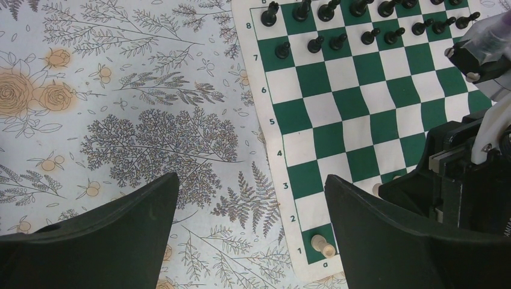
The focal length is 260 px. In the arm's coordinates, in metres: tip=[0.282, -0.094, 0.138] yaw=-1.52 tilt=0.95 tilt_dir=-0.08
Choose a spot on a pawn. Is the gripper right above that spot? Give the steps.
Pawn: pixel (393, 35)
Spot straight below the gripper: (232, 173)
Offset right in the image ≈ 0.191 m
Offset up in the image ≈ 0.167 m
Image right, in the arm's axes = (cos(yaw), sin(yaw)) = (cos(-1.52), sin(-1.52)) = (0.051, -0.999)
Image up, in the arm's axes = (-sin(yaw), cos(yaw)) = (0.999, 0.051)
Move = offset right × image right + offset up × image up = 0.191 × (0.051, -0.999) + 0.167 × (0.999, 0.051) = (0.177, -0.182) m
Goal = tip + move = (0.282, -0.094) + (0.177, -0.182) = (0.459, -0.276) m
Length of the move = √(0.177² + (-0.182)²) = 0.254 m
Lined up (within 0.02 m)? 0.254 ≥ 0.02, so no
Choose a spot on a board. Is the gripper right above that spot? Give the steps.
Board: pixel (352, 102)
Spot straight below the gripper: (232, 173)
Offset right in the image ≈ 0.140 m
Offset up in the image ≈ 0.083 m
Image right, in the arm's axes = (cos(yaw), sin(yaw)) = (cos(-1.52), sin(-1.52)) = (0.051, -0.999)
Image up, in the arm's axes = (-sin(yaw), cos(yaw)) = (0.999, 0.051)
Move = offset right × image right + offset up × image up = 0.140 × (0.051, -0.999) + 0.083 × (0.999, 0.051) = (0.090, -0.136) m
Goal = tip + move = (0.282, -0.094) + (0.090, -0.136) = (0.372, -0.230) m
Length of the move = √(0.090² + (-0.136)²) = 0.163 m
Lined up (within 0.02 m)? 0.163 ≥ 0.02, so no
